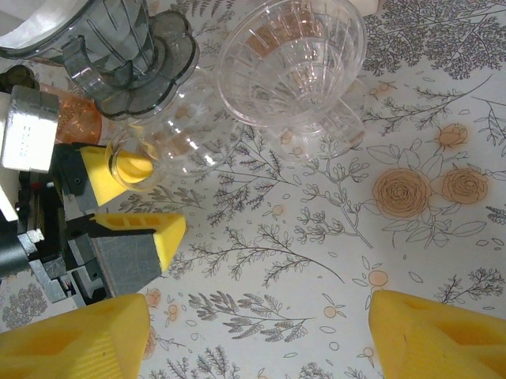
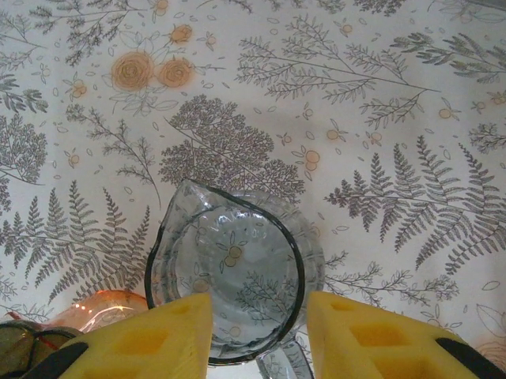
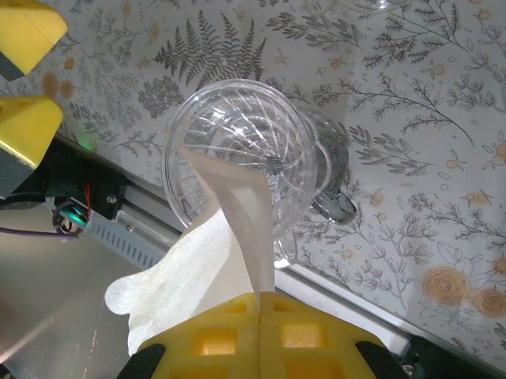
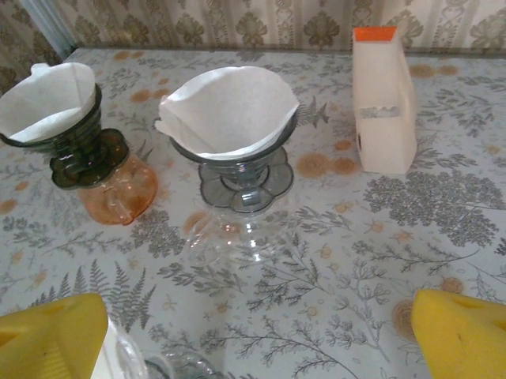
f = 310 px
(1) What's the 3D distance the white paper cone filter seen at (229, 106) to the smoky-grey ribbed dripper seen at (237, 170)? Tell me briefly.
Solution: Close to 6.6 cm.
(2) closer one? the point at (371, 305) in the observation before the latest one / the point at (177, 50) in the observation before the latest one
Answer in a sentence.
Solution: I'd say the point at (371, 305) in the observation before the latest one.
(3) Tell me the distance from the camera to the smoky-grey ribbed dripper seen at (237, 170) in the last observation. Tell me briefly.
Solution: Close to 24.1 cm.
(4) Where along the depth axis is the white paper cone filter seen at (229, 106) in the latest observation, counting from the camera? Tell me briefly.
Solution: Depth: 27.1 cm.
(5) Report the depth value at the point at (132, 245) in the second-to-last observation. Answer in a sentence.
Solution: It's 45.9 cm away.
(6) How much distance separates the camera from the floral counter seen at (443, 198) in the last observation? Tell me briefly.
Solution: Estimated at 36.9 cm.
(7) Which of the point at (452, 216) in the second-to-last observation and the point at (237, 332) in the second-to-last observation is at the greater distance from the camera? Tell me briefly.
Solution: The point at (452, 216) in the second-to-last observation.
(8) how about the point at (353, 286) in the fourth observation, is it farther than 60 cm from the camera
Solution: no
